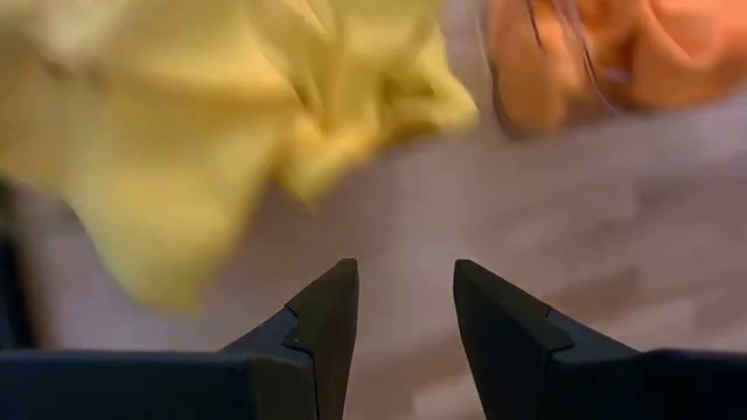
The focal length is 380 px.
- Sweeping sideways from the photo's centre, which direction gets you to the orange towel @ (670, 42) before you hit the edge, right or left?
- Right
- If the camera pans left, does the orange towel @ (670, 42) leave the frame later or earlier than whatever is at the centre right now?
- Earlier
